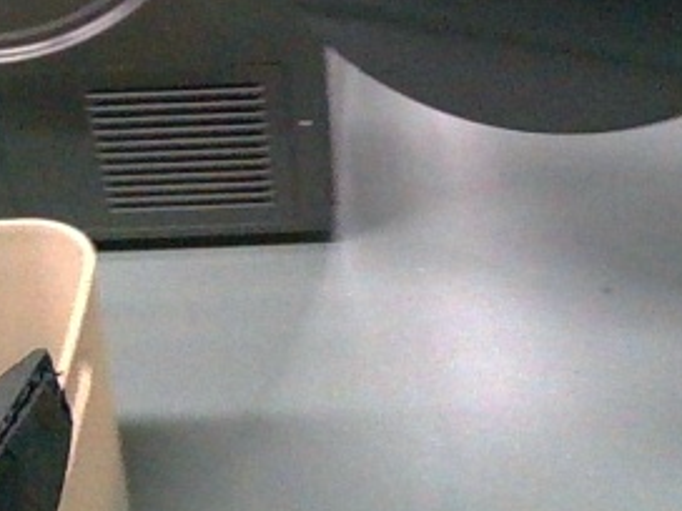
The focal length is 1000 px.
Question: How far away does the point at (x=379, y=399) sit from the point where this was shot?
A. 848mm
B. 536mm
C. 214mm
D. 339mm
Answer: A. 848mm

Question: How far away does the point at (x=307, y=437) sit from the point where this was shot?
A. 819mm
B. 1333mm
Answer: A. 819mm

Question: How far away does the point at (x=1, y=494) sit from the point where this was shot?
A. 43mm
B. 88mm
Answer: B. 88mm

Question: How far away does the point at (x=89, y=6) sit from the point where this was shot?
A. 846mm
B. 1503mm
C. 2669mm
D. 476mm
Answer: A. 846mm

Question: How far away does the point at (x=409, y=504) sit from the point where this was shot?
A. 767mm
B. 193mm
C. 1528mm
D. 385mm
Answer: A. 767mm

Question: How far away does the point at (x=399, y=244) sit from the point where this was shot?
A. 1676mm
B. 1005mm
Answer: B. 1005mm

